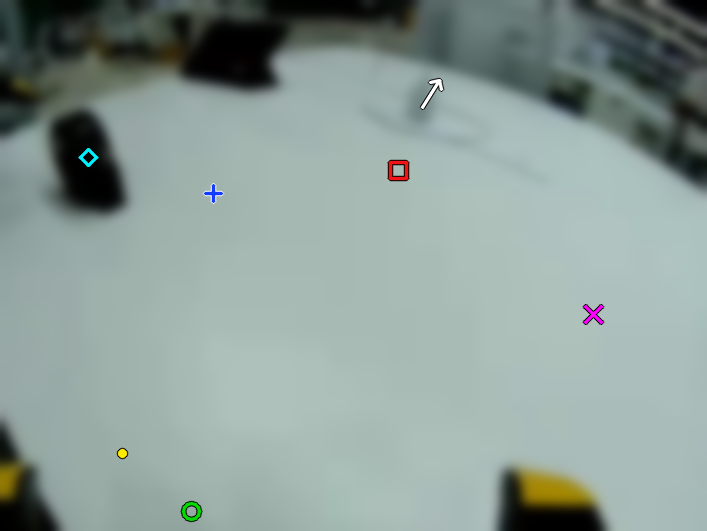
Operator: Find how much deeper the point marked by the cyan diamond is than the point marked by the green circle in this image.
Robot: ~14.7 cm
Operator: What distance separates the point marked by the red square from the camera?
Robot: ~43.2 cm
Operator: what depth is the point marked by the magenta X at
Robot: ~30.0 cm
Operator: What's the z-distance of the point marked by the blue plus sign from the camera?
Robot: ~35.3 cm
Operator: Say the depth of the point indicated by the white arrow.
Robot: ~82.8 cm
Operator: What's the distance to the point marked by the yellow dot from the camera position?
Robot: ~16.0 cm
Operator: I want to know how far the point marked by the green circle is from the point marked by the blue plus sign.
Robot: ~28.0 cm
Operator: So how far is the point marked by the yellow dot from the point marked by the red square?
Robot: ~37.3 cm
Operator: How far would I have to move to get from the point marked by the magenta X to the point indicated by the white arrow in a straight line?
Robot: ~69.2 cm
